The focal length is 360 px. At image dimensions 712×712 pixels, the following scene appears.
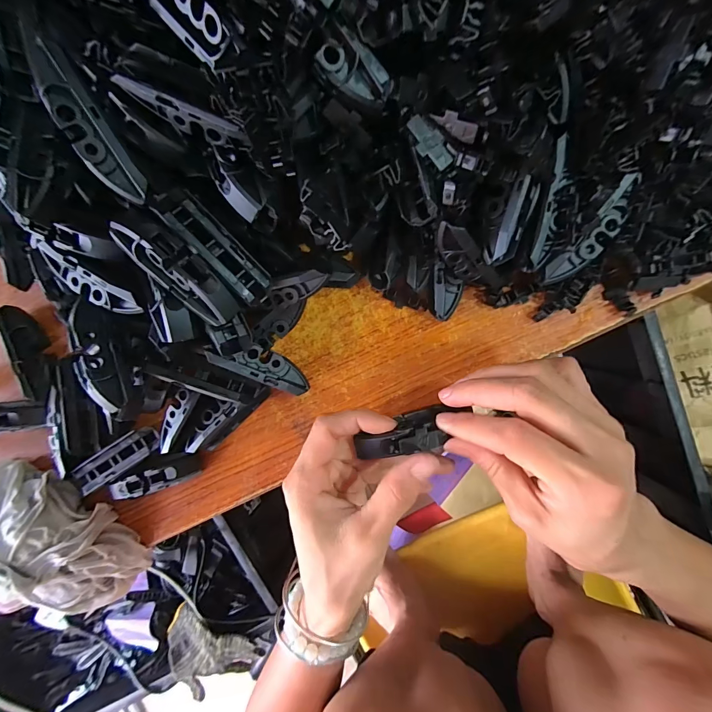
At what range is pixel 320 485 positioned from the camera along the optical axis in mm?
196

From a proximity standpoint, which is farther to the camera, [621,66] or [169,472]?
[169,472]

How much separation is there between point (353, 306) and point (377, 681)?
26.0cm

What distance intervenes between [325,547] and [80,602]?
0.749 feet

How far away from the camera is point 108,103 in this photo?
6.59 inches

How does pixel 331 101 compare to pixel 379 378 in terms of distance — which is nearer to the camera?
pixel 331 101

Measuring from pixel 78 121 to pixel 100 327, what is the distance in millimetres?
104

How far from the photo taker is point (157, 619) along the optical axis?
641 millimetres

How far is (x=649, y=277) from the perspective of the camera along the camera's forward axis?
21.5 centimetres

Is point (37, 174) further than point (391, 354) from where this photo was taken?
No

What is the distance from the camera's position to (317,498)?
19.2 centimetres

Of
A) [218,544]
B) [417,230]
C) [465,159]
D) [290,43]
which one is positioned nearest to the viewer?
[290,43]

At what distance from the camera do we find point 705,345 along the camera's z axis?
66.7cm

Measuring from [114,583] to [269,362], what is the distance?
0.23 metres

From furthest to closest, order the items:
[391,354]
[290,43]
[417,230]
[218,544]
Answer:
[218,544], [391,354], [417,230], [290,43]

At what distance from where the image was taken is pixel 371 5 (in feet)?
0.46

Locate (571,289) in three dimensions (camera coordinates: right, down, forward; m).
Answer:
(0.137, -0.042, 0.227)

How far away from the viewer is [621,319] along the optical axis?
0.23 meters

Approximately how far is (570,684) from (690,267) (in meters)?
0.26

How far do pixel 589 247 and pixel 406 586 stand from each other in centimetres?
43.7

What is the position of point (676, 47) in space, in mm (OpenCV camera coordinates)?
(144, -139, 161)

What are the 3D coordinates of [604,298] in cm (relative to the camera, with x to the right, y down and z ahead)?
(16.3, -3.8, 23.4)

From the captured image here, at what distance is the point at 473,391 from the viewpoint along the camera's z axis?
0.18 metres
